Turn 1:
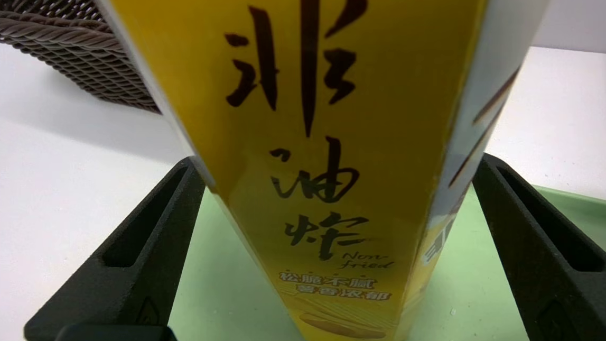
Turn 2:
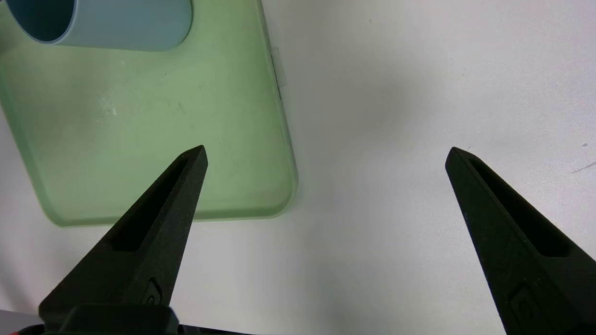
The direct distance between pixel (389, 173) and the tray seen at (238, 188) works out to 13.9 centimetres.
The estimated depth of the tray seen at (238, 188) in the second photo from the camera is 29.6 centimetres.
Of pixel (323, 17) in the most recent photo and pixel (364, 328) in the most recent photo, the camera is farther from pixel (364, 328) in the most recent photo.
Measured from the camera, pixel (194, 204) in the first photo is 10.7 centimetres away.
